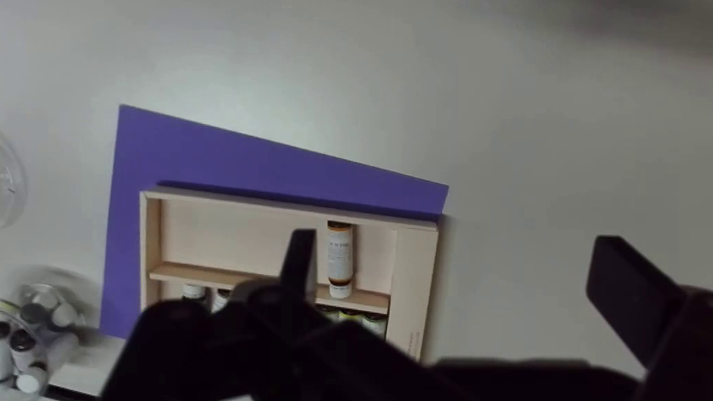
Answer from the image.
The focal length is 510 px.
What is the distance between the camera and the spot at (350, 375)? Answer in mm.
about 84 mm
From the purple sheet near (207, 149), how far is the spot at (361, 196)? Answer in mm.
about 156 mm
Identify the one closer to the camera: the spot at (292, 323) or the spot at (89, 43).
the spot at (292, 323)
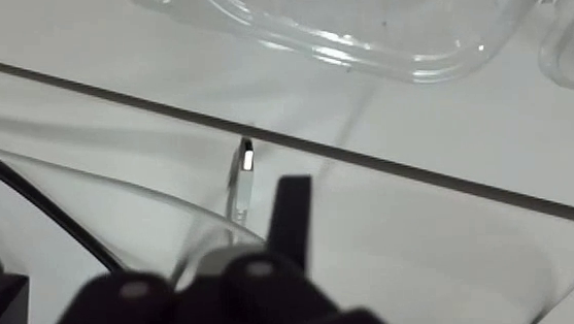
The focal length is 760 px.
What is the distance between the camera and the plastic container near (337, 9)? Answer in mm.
about 381 mm
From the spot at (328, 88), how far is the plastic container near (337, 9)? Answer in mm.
about 53 mm
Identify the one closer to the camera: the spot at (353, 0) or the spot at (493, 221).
the spot at (353, 0)
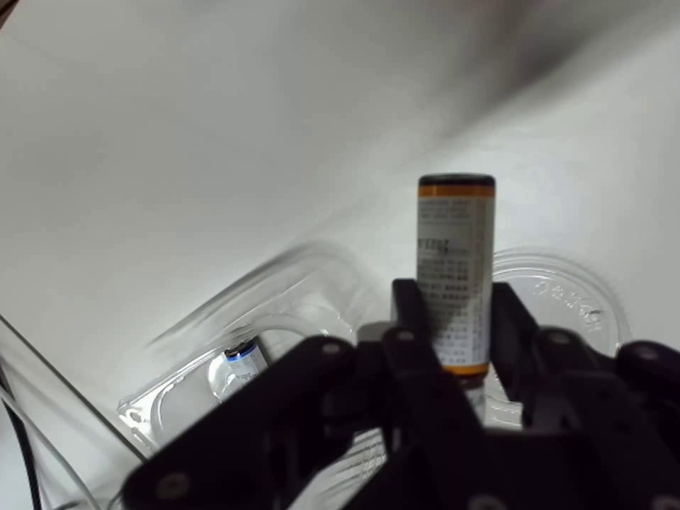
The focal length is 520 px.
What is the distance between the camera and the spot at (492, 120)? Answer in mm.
about 287 mm
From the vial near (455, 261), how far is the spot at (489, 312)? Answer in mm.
about 20 mm
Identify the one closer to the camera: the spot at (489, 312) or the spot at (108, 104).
the spot at (489, 312)
